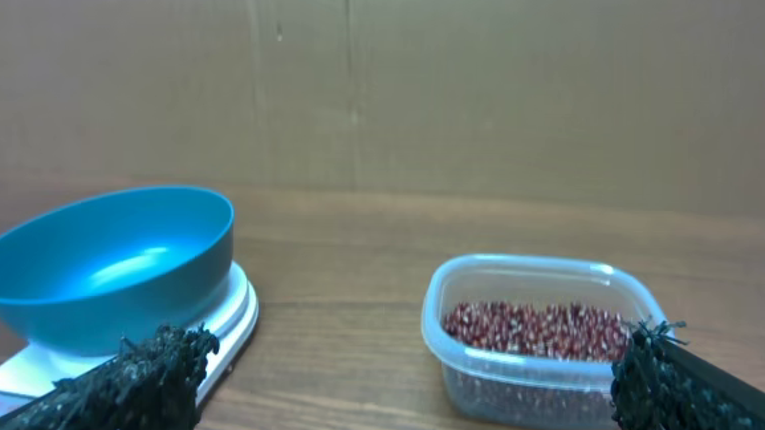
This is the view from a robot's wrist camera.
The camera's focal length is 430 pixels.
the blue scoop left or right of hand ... Left
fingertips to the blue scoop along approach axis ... 10 inches
